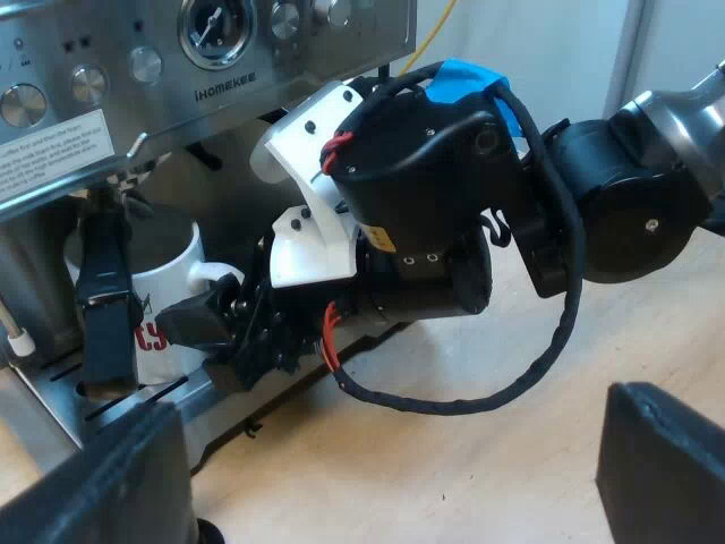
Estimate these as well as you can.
Q1. What's the depth of the single machine @ [261, 79] in this frame? Answer in a sentence.
A1. The distance between the lens and the single machine @ [261, 79] is 38.0cm.

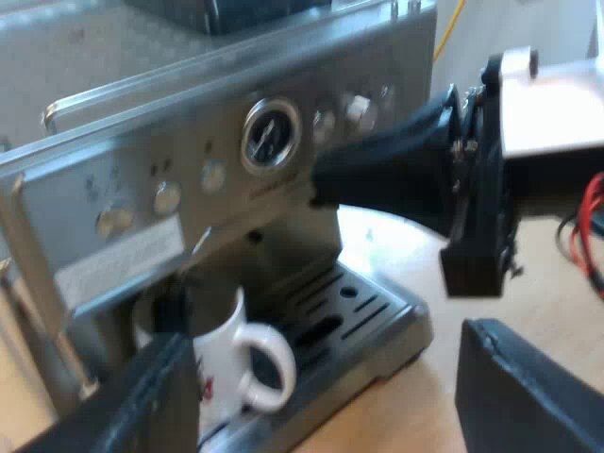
Q2. What's the depth of the mug @ [222, 363] in this frame? Answer in a sentence.
A2. The distance between the lens and the mug @ [222, 363] is 41.3cm.

